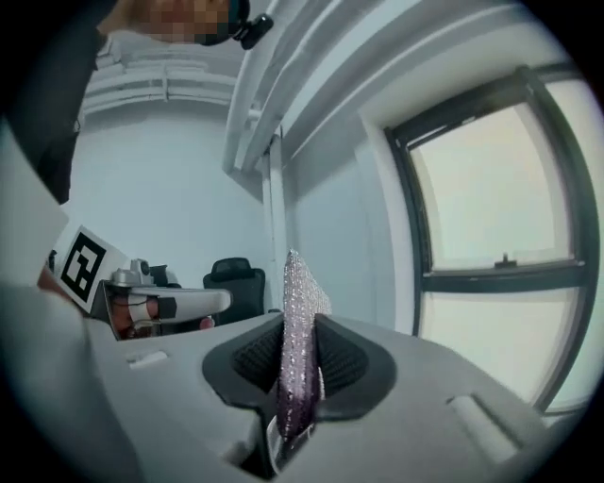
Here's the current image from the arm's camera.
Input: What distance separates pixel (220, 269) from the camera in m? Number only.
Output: 1.039
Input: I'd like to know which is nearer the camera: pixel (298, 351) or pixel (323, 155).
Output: pixel (298, 351)
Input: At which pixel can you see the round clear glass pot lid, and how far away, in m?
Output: Not in frame.
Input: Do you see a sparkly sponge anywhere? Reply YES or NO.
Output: YES.
